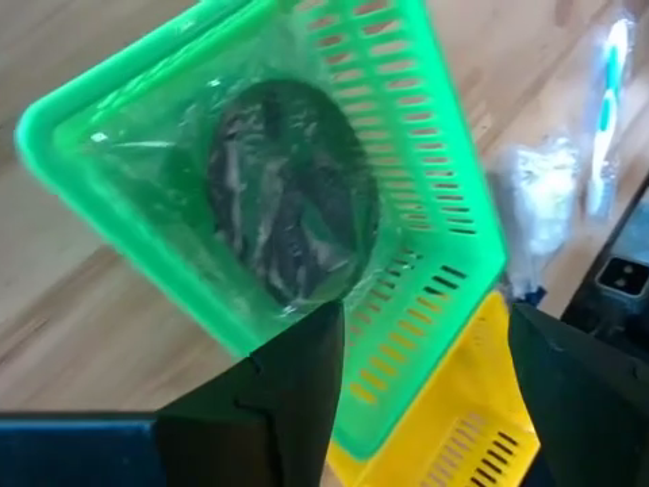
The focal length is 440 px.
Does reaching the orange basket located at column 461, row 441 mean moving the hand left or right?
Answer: Right
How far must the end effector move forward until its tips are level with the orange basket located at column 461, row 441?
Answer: 13.8 cm
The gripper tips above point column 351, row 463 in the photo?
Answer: Yes
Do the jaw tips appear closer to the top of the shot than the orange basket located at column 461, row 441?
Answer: Yes
